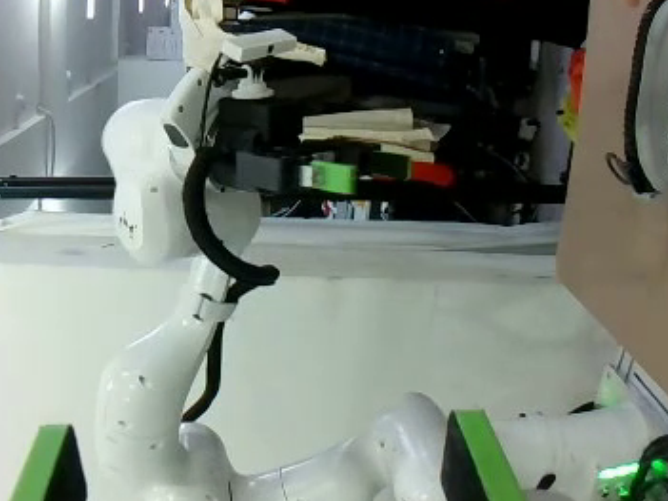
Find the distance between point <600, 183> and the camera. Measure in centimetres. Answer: Approximately 87.9 centimetres.
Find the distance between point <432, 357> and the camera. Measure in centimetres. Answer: Approximately 205.5 centimetres.
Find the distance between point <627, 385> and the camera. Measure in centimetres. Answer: Approximately 101.2 centimetres.
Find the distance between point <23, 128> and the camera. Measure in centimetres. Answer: Approximately 346.5 centimetres.
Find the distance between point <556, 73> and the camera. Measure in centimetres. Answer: Approximately 274.5 centimetres.
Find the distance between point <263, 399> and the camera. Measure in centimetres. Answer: Approximately 202.0 centimetres.
